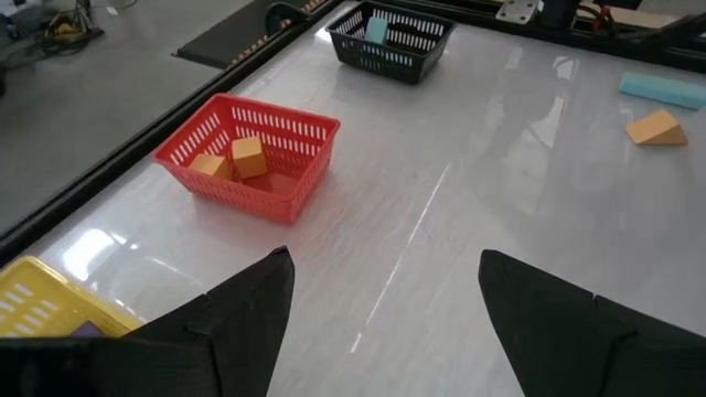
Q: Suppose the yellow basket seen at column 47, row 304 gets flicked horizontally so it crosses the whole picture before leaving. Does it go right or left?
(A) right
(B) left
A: (A)
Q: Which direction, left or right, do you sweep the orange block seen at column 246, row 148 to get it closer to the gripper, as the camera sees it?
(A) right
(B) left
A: (A)
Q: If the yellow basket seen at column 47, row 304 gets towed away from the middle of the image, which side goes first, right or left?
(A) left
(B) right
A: (A)
